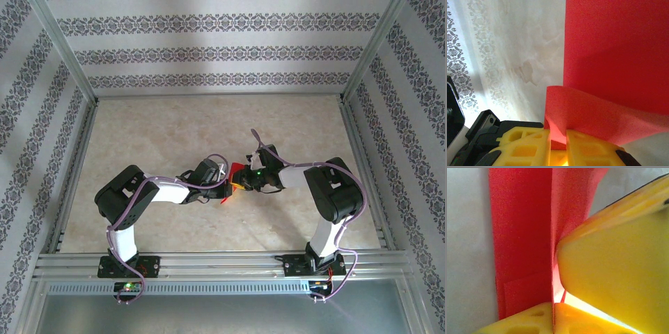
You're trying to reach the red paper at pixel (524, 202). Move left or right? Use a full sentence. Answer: In this image, the red paper at pixel (524, 202) sits on the gripper's left.
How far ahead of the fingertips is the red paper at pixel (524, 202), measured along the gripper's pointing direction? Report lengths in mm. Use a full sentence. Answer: In the gripper's forward direction, the gap from the tips to the red paper at pixel (524, 202) measures 15 mm.
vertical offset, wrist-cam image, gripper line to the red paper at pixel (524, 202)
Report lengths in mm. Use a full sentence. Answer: In the eye-in-hand camera, the up/down gap between the gripper's aim and the red paper at pixel (524, 202) is 46 mm up.
